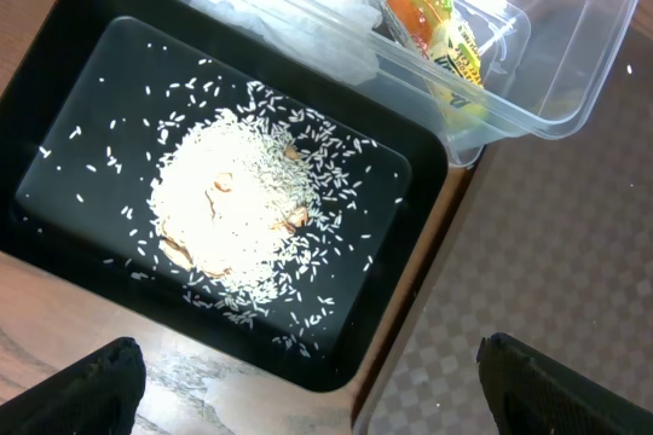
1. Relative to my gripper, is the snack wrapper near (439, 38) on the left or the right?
right
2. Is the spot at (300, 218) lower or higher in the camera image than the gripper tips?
higher
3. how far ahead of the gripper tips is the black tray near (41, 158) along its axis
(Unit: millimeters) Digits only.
190
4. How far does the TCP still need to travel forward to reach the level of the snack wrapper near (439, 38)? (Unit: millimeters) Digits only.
250
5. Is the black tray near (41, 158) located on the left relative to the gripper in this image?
yes
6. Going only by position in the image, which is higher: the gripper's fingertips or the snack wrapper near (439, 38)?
the snack wrapper near (439, 38)
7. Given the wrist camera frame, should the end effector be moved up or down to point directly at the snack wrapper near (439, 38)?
up
